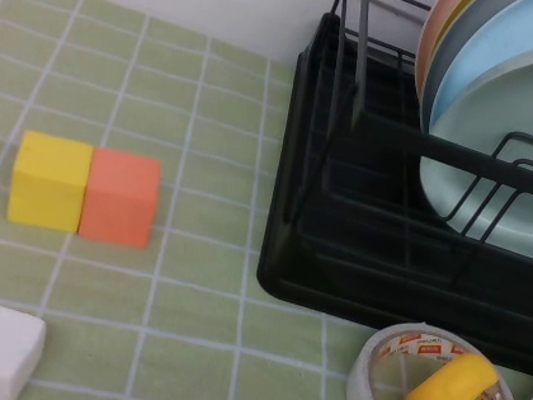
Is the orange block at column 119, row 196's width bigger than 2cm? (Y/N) Y.
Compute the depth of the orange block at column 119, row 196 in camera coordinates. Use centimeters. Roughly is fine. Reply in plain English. The depth of the orange block at column 119, row 196 is 42cm.
